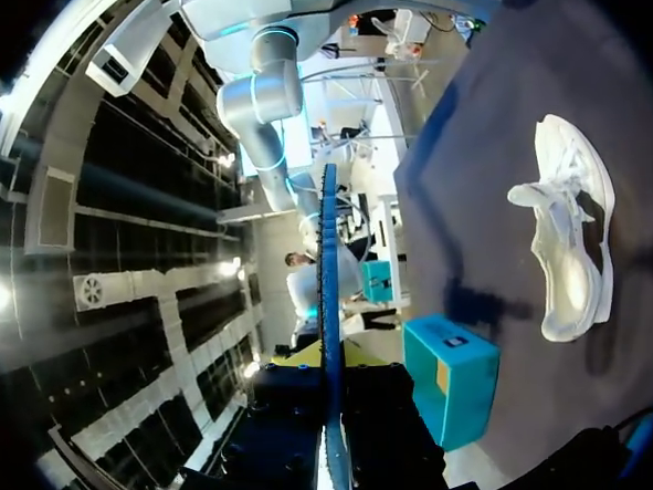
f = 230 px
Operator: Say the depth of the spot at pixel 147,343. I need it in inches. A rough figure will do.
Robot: 122 inches or so.
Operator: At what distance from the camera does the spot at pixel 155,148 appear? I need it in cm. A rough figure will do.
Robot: It's 350 centimetres away.
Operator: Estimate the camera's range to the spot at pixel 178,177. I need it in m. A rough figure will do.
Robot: Roughly 4.31 metres from the viewpoint.
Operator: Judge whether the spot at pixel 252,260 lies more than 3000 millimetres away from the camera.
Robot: Yes.
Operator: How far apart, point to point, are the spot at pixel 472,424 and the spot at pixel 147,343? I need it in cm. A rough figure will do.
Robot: ~478 centimetres
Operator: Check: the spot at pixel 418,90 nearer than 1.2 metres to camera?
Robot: No.
